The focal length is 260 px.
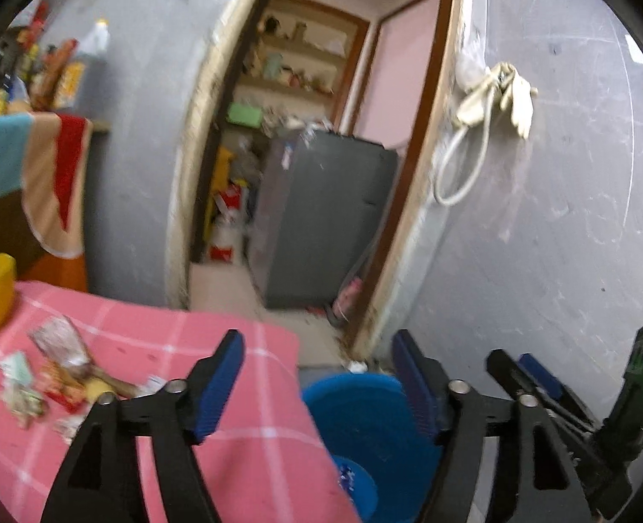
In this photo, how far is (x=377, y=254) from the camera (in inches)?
37.28

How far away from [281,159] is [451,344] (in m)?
1.005

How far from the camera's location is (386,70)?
127.3cm

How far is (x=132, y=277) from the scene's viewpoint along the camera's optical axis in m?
0.583

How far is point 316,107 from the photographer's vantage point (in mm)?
1745

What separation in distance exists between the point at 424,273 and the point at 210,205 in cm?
120.0

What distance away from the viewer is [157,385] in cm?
16.8

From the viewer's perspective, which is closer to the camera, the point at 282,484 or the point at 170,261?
the point at 282,484

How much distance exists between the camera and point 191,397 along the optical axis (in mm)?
68

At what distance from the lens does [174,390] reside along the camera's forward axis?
6.8cm

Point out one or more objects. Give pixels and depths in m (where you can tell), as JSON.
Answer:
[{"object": "pink checked tablecloth", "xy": [246, 448], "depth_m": 0.159}, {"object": "white cable", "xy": [486, 132]}, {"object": "grey fridge", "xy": [327, 218], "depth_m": 1.107}, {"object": "blue bucket", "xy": [370, 426], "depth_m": 0.411}, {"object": "grey wall", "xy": [548, 235]}]

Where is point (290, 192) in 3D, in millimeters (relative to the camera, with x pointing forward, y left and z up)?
(998, 120, 272)

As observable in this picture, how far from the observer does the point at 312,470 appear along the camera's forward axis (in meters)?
0.155

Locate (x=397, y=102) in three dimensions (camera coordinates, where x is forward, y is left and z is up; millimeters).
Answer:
(1172, -410, 850)

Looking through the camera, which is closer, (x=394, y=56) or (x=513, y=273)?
(x=513, y=273)

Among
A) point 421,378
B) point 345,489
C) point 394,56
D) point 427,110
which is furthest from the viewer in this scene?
point 394,56

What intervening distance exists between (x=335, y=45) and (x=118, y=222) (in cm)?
191.8

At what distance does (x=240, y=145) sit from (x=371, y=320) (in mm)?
1222
